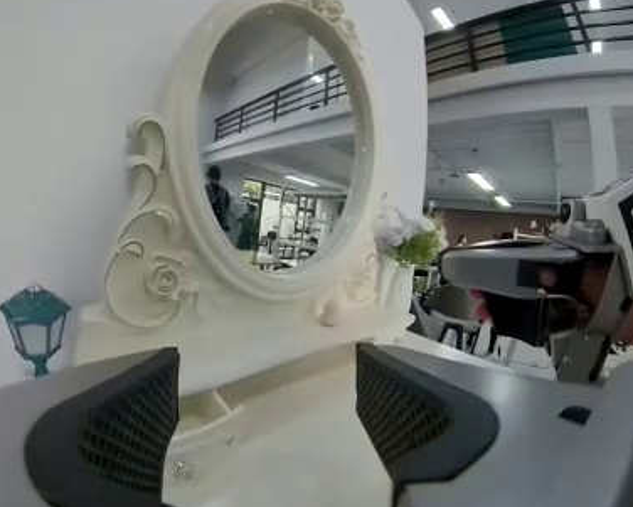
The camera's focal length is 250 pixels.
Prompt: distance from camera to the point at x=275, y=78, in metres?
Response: approx. 0.472 meters

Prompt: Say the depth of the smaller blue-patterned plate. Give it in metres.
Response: no smaller blue-patterned plate in this image

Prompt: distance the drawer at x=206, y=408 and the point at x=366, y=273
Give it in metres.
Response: approx. 0.528 meters

